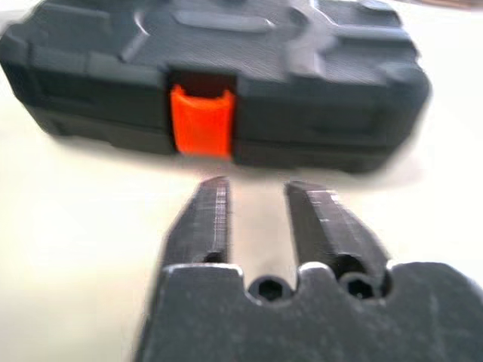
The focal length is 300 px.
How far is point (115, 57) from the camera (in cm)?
13.0
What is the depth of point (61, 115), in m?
0.148
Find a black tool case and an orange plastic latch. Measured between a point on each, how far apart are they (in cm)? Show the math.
Black tool case: pixel (326, 81), depth ≈ 12.6 cm
Orange plastic latch: pixel (201, 120), depth ≈ 13.3 cm
Difference in the image plane ≈ 5.6 cm
Depth difference = 13.3 - 12.6 = 0.7 cm
Straight-line distance = sqrt(difference in the image plane^2 + depth difference^2) = sqrt(5.6^2 + 0.7^2) = 5.6 cm
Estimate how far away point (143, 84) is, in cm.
12.9
